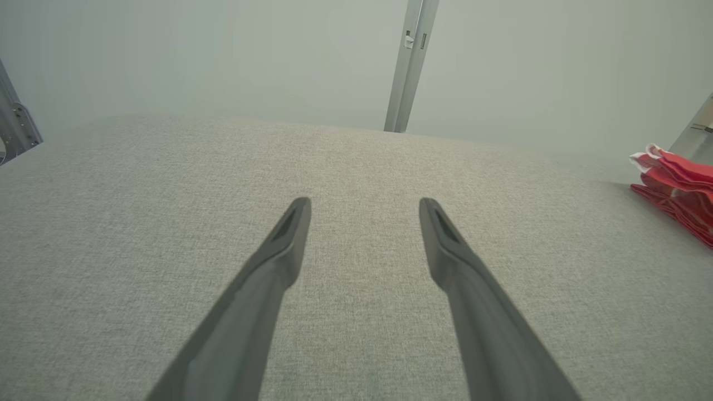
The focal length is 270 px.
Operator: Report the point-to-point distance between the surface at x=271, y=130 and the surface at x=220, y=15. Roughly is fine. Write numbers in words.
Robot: three hundred fifty-two millimetres
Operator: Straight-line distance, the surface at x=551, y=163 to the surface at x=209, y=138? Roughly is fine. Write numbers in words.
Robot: four hundred ninety-two millimetres
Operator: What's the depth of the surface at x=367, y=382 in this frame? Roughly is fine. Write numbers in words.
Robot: one hundred fifty-three millimetres
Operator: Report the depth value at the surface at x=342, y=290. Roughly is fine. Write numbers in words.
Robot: one hundred ninety-two millimetres
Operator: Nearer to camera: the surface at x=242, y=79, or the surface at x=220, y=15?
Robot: the surface at x=220, y=15
